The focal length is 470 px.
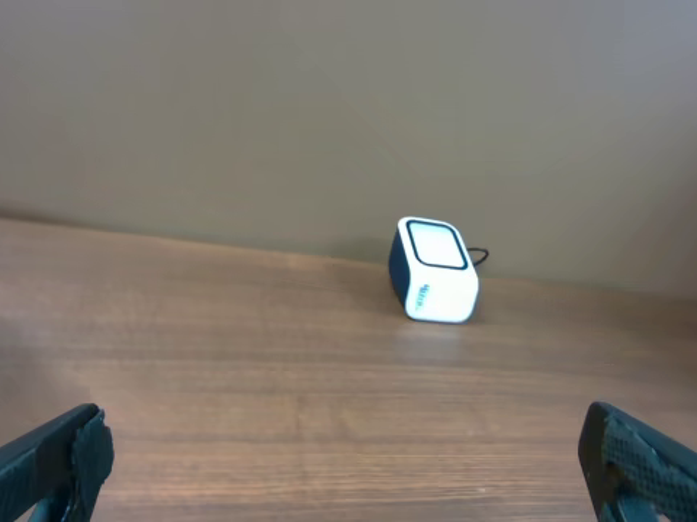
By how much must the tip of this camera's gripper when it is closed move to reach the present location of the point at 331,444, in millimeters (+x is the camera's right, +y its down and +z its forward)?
(-12, 109, 270)

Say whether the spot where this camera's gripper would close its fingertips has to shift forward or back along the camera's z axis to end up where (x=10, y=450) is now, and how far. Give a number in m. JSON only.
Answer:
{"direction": "back", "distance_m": 0.023}

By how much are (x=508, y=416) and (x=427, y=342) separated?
4.72 inches

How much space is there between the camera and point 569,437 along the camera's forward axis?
43.6cm

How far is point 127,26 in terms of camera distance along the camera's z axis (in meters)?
0.51

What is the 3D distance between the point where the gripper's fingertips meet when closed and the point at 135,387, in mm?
329

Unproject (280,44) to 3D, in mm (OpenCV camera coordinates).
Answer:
(-78, -250, 541)

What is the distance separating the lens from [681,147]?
0.71 meters

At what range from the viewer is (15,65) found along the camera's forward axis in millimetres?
502

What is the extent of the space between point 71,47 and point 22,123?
0.11 meters

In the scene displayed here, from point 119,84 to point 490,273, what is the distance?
575 mm

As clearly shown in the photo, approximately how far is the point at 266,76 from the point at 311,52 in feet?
0.20

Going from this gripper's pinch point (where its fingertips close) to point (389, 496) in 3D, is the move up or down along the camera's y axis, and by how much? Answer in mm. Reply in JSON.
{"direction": "down", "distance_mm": 134}

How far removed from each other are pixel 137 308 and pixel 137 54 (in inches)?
11.15

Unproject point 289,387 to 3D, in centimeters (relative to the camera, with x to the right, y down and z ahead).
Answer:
(-5.2, 11.1, 41.2)

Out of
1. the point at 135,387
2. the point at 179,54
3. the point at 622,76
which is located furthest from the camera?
the point at 622,76

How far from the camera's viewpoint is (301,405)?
15.56 inches

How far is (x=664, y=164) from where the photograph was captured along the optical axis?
2.352 ft

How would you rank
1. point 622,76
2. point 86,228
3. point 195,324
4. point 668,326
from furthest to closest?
point 668,326
point 622,76
point 86,228
point 195,324

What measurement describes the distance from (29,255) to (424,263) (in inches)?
17.26

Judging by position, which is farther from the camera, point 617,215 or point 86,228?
point 617,215

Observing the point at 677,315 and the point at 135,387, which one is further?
the point at 677,315

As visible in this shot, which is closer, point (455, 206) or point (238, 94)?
point (238, 94)

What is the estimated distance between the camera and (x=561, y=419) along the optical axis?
0.46m

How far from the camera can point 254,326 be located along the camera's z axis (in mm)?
481

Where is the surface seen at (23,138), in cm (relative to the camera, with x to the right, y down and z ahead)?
(-37.4, -14.1, 53.6)

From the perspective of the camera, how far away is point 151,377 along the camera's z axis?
0.39m
